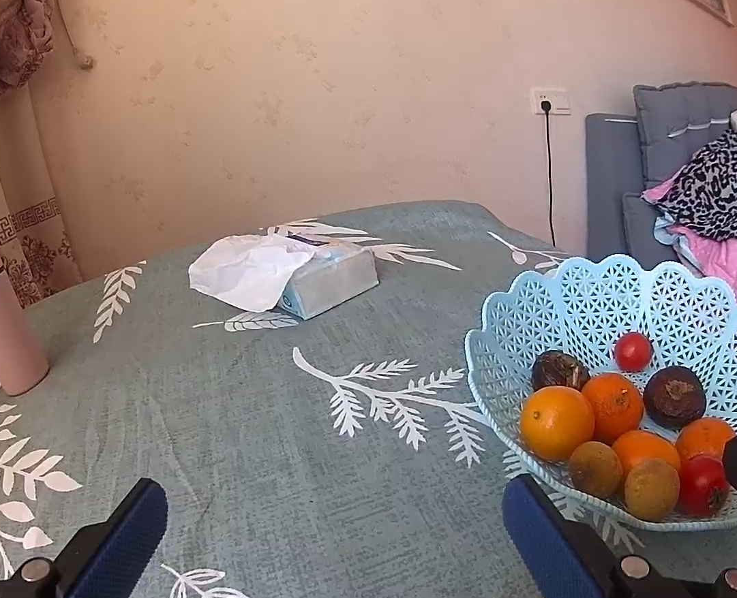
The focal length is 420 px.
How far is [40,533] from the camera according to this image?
0.170 meters

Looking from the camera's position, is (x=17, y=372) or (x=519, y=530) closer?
(x=519, y=530)

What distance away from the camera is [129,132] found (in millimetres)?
910

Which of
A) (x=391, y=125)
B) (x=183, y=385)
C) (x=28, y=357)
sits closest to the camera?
(x=183, y=385)

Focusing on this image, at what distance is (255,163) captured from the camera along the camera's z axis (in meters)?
1.053

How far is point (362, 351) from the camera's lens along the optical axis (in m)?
0.317

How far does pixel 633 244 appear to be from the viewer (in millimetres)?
1255

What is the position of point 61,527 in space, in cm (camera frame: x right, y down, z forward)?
(-18.8, 13.4, 17.7)

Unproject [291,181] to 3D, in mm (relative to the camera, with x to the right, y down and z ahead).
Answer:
(-202, -323, 1099)

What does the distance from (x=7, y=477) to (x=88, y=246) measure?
94.9 centimetres

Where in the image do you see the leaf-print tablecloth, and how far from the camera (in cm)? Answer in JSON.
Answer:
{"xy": [271, 456], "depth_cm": 22.9}

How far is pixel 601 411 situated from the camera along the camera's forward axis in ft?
0.613

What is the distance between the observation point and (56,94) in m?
0.794

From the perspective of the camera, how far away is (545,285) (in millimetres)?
276

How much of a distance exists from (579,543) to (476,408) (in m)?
0.180

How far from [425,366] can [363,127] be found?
970 millimetres

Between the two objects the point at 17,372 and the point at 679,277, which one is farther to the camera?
the point at 17,372

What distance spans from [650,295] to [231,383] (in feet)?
1.052

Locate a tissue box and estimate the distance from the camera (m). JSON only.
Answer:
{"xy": [333, 282], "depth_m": 0.380}
